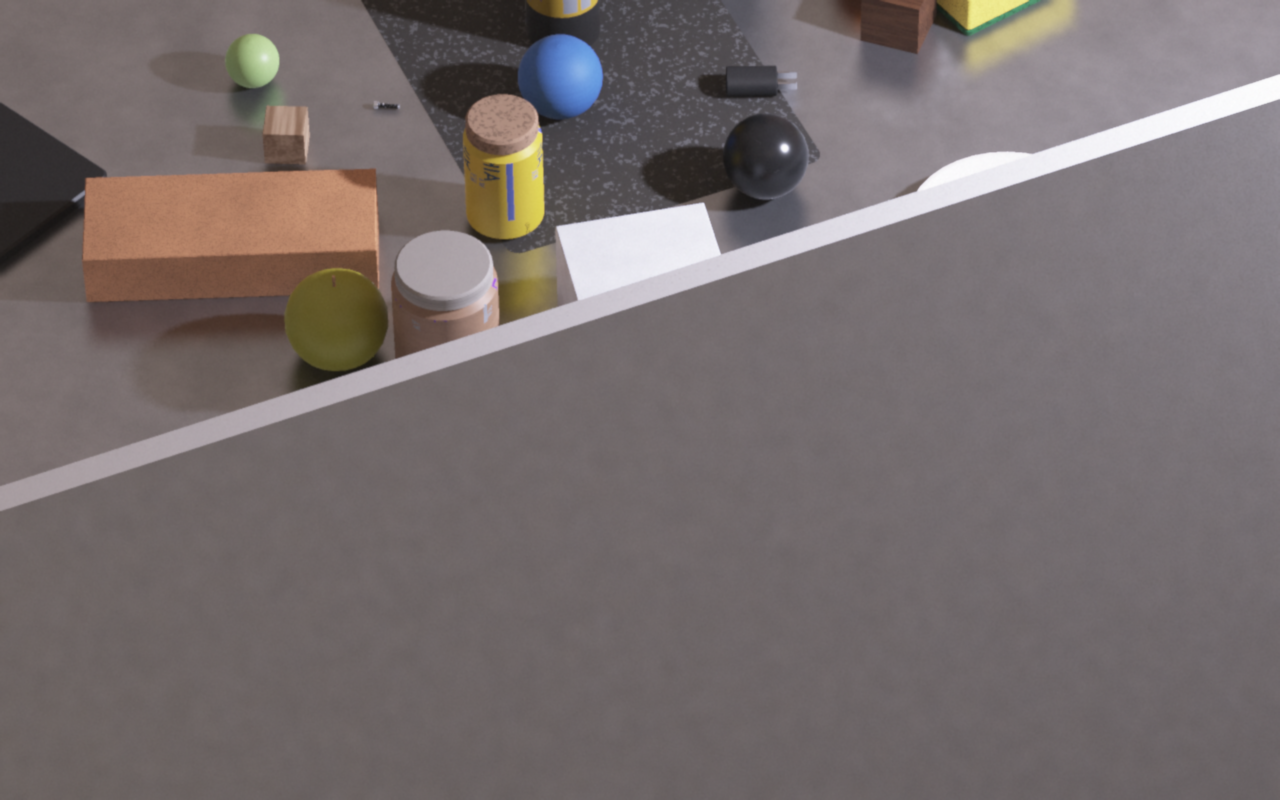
the jar near 442,291 camera depth - 4.1 metres
the box near 226,233 → the ball near 252,60 length - 0.2 metres
depth reading for the box near 226,233 - 4.2 metres
range to the ball near 252,60 - 4.3 metres
the spot at pixel 393,200 range from camera - 4.3 metres
the spot at pixel 282,111 to the jar near 442,291 dist - 0.3 metres
the spot at pixel 371,266 distance from viewpoint - 4.2 metres
depth at the spot at pixel 699,279 - 3.6 metres
